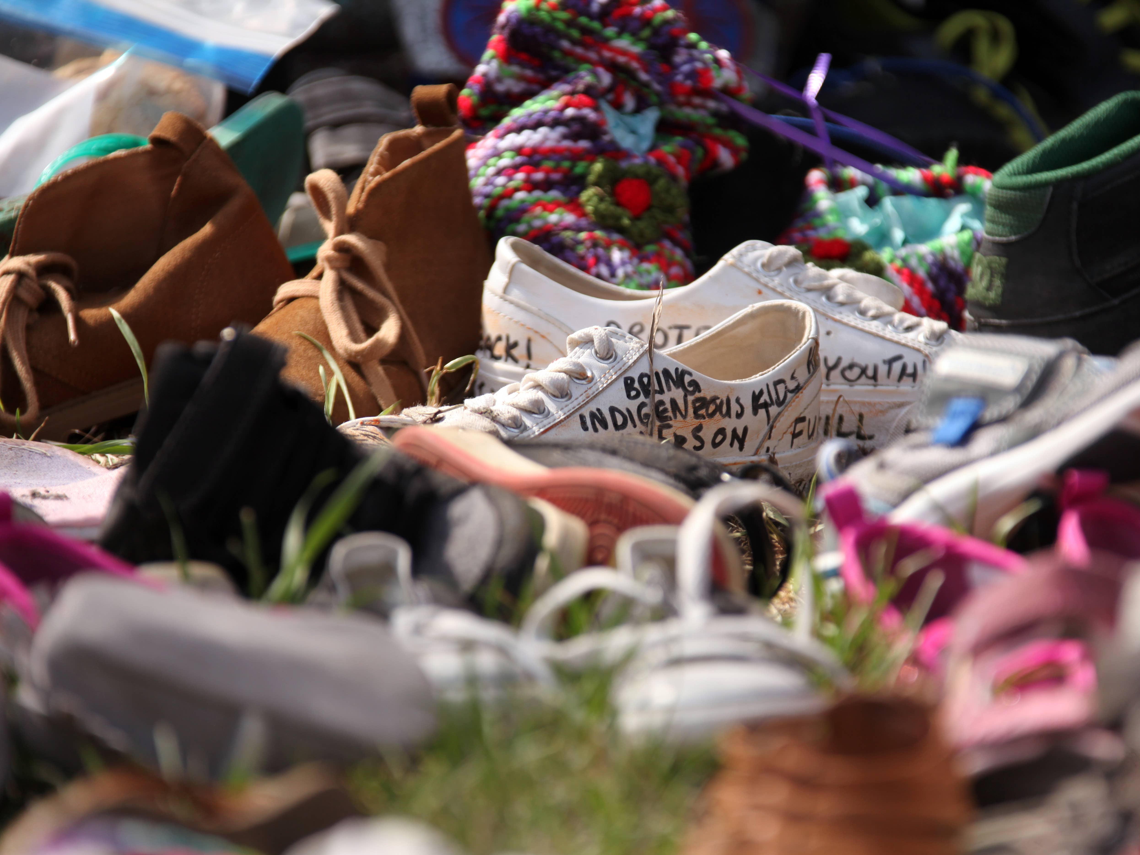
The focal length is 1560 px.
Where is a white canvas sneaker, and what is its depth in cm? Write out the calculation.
Position in the image: (731, 284)
Endpoints: (485, 296), (940, 350)
Size in the image = sqrt((940 - 485)^2 + (350 - 296)^2) = 458 px
Actual size: about 23.0 cm
Depth = focal length * actual size / size in the image = 1560 * 23.0 / 458 = 78.3 cm
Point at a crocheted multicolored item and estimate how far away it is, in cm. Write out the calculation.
Position in the image: (900, 265)
Endpoints: (799, 206), (972, 262)
Size in the image = sqrt((972 - 799)^2 + (262 - 206)^2) = 182 px
Actual size: about 10.5 cm
Depth = focal length * actual size / size in the image = 1560 * 10.5 / 182 = 90.0 cm
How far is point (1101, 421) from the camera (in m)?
0.51
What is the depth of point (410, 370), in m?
0.79
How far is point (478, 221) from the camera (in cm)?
86.8
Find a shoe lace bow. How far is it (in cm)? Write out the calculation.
Position in the image: (355, 293)
Endpoints: (311, 175), (396, 398)
Size in the image = sqrt((396 - 311)^2 + (398 - 175)^2) = 239 px
Actual size: about 12.2 cm
Depth = focal length * actual size / size in the image = 1560 * 12.2 / 239 = 79.6 cm
